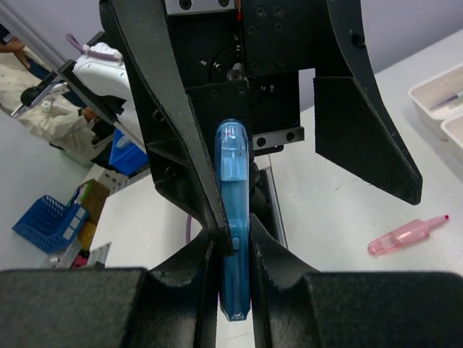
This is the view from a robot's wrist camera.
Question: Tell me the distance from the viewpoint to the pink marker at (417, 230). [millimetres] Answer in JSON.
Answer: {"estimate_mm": 398}

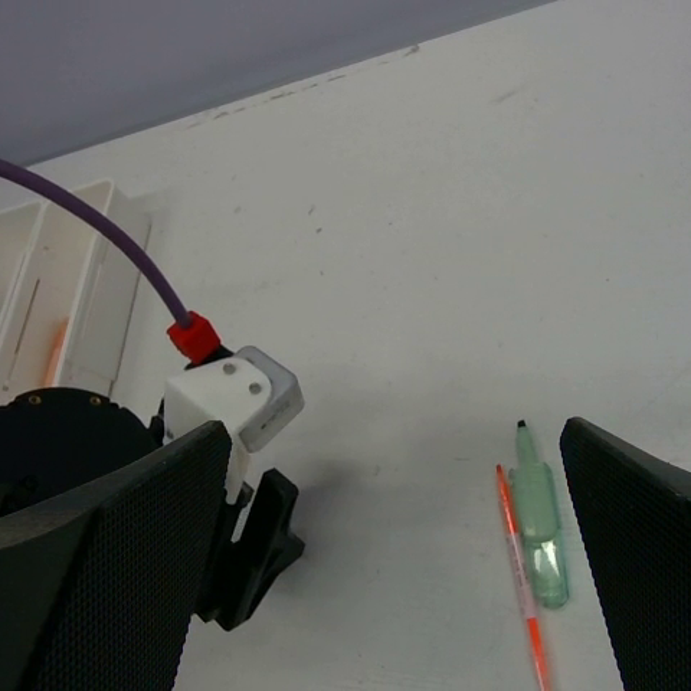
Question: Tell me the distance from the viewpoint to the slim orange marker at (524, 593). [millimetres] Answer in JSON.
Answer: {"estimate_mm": 336}

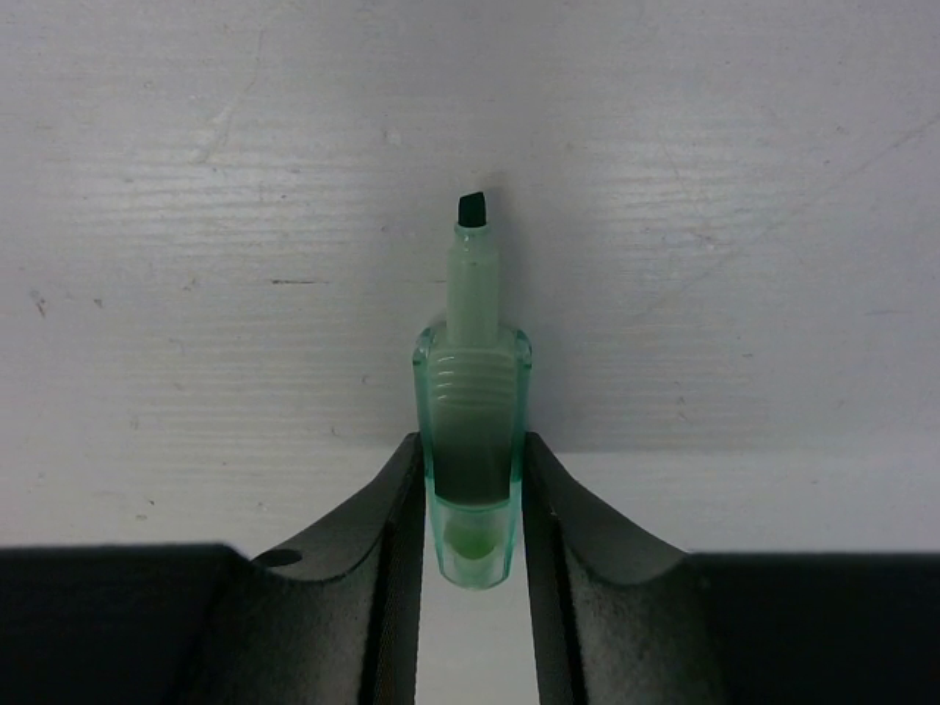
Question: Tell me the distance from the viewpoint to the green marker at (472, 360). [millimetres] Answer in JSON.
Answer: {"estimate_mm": 124}

